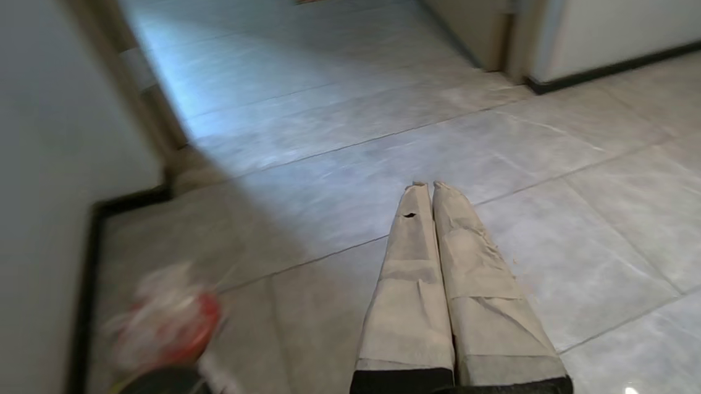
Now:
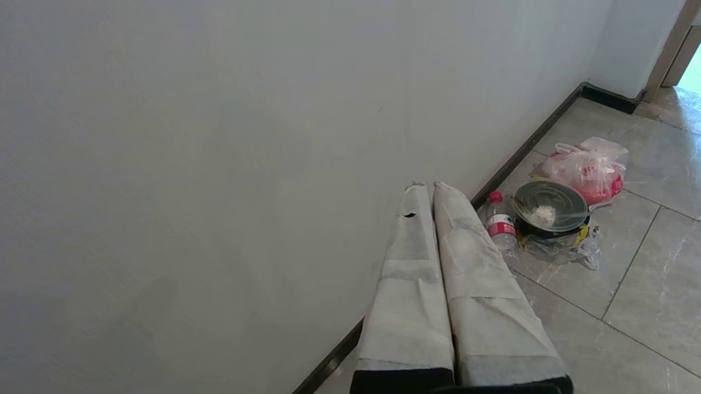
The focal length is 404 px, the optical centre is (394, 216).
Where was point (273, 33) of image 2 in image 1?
out of view
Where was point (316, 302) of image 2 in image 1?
out of view
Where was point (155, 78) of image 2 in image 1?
out of view
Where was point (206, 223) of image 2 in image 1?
out of view
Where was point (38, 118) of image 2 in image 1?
out of view
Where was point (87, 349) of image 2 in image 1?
out of view
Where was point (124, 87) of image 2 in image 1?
out of view
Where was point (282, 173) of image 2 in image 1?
out of view
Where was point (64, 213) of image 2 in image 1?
out of view
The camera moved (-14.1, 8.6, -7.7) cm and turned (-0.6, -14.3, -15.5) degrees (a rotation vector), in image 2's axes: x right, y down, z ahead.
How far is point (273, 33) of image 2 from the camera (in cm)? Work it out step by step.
Match in image 1: out of view, so can't triangulate
Depth by eye ≈ 35.8 cm
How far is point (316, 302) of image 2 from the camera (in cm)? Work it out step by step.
Match in image 1: out of view, so can't triangulate
Depth by eye ≈ 63.2 cm
